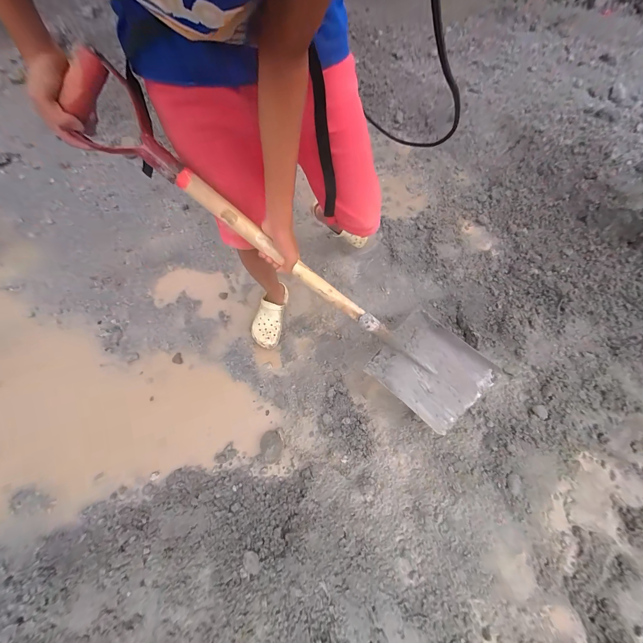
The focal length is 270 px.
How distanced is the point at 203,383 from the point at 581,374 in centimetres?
123.0

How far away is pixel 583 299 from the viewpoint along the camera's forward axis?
0.968m

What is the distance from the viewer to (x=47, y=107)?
36.3 cm

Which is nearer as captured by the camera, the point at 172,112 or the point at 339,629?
the point at 172,112

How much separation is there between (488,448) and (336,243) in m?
0.911

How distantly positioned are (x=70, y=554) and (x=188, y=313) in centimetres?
73.5

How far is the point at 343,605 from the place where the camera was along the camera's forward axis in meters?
0.617

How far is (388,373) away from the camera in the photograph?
766mm

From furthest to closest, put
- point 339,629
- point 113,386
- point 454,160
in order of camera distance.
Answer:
point 454,160 > point 113,386 > point 339,629

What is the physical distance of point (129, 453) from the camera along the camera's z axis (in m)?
0.869

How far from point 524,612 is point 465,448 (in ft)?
1.132

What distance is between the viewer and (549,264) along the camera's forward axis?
3.611ft

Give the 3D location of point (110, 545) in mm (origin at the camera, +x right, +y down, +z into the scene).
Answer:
(-561, 594, 725)

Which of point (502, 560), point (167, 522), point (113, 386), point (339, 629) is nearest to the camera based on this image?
point (339, 629)

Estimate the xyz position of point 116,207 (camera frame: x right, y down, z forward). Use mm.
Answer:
(-870, -486, 1160)

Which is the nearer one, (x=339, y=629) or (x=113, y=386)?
(x=339, y=629)

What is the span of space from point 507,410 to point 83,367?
139.0 centimetres

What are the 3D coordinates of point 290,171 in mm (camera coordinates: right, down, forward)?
(-47, -231, 421)

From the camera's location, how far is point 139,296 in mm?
1053

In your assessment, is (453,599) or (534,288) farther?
(534,288)

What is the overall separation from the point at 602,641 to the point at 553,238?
4.047 ft

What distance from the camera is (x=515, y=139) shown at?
1312 mm

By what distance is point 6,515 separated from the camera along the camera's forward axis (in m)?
0.754
